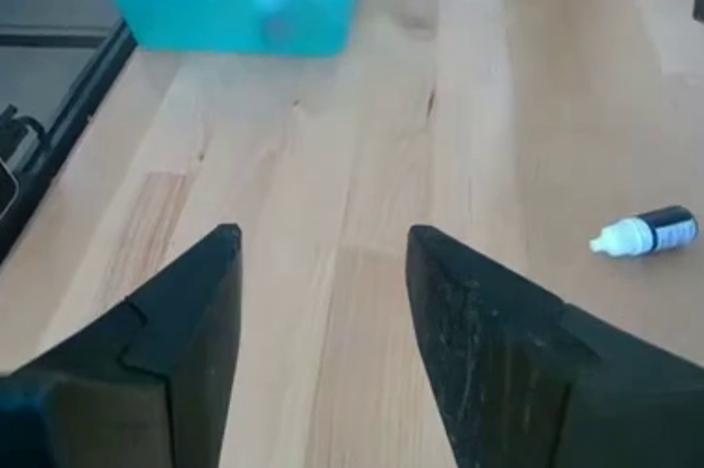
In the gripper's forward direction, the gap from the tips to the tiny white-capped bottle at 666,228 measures 160 mm.
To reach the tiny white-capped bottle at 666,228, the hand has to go right.
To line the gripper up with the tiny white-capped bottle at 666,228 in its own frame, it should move 178 mm to the right and 77 mm down.
